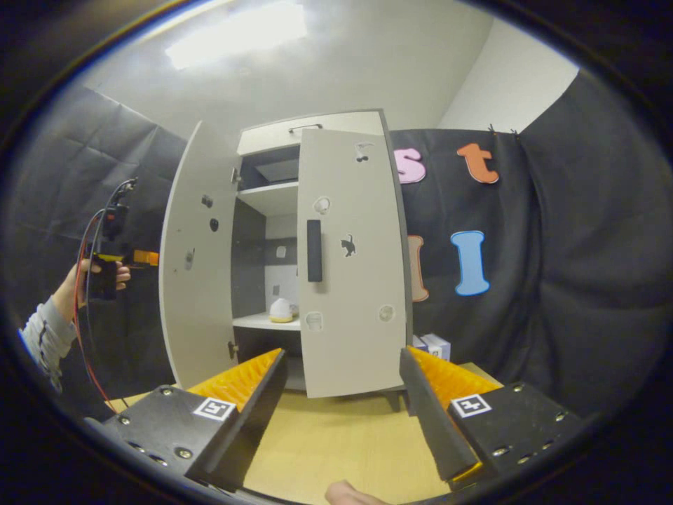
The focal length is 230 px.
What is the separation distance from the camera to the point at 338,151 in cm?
55.0

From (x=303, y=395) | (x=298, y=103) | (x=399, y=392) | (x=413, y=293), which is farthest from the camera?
(x=298, y=103)

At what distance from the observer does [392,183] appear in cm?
56.5

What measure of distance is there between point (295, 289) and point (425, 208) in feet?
2.25

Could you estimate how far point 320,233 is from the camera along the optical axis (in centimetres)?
49.4

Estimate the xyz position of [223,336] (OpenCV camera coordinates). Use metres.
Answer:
(-0.305, 0.253, 0.513)

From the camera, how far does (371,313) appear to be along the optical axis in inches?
19.62

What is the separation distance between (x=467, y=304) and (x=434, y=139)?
0.95 m

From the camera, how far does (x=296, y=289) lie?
880 millimetres

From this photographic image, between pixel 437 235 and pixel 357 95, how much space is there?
66.24 inches

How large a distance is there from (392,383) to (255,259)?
66.2 cm

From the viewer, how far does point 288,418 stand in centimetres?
45.4

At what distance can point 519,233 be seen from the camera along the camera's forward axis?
78.2cm

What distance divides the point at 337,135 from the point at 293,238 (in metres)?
0.50

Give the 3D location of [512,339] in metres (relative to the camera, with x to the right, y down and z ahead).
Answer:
(0.851, 0.475, 0.763)

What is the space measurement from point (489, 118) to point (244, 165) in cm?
161.9

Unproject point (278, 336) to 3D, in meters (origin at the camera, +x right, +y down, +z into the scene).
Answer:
(-0.224, 0.364, 0.790)

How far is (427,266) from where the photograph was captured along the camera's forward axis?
904 mm

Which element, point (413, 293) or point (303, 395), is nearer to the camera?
point (303, 395)

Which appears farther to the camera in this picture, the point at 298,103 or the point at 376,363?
the point at 298,103

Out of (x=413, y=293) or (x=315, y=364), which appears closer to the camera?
(x=315, y=364)

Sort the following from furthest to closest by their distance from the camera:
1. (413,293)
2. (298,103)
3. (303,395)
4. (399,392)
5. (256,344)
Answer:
(298,103), (413,293), (256,344), (303,395), (399,392)

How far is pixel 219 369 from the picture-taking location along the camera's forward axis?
44.4 cm
